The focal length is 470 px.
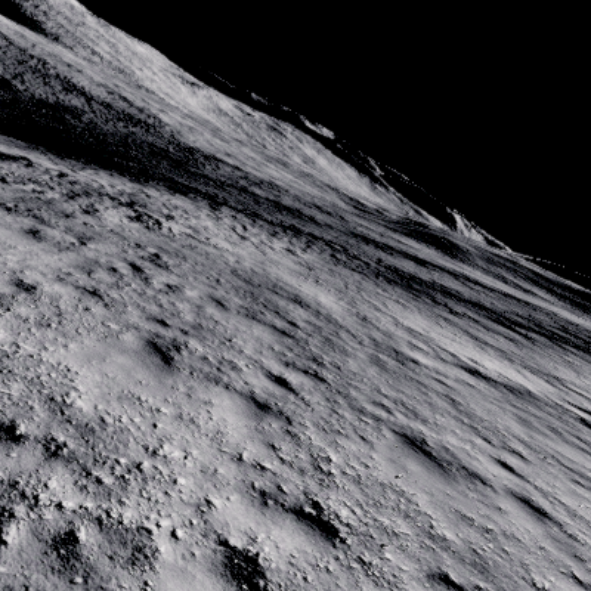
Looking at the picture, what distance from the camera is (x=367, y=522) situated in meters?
4.74

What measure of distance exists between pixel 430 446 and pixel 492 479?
40.7 inches

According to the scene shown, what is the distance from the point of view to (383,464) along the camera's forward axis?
20.3 ft

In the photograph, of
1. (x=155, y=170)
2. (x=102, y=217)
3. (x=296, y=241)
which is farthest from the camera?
(x=155, y=170)

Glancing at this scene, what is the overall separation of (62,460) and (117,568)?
119cm

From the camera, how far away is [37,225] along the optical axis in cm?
1201

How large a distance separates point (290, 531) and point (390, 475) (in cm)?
214

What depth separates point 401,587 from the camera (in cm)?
405

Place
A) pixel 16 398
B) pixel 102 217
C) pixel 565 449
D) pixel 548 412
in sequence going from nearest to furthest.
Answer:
pixel 16 398 < pixel 565 449 < pixel 548 412 < pixel 102 217

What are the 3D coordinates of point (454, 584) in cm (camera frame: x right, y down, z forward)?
(150, 271, 434)

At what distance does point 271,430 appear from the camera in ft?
19.6

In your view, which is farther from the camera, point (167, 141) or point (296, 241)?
point (167, 141)

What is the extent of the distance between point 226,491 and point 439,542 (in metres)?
2.34

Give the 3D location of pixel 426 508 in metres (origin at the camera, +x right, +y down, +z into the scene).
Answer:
(1.56, 2.52, 5.48)

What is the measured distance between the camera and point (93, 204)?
18963 millimetres

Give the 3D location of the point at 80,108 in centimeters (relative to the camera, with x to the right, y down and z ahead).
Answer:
(-3308, -2925, 7762)

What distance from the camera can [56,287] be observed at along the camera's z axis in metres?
8.16

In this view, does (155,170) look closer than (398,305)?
No

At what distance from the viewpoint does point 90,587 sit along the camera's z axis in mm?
3123

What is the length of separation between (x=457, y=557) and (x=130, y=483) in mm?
3296

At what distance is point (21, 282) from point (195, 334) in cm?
271

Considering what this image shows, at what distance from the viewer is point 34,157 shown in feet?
112

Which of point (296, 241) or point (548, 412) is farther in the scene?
point (296, 241)
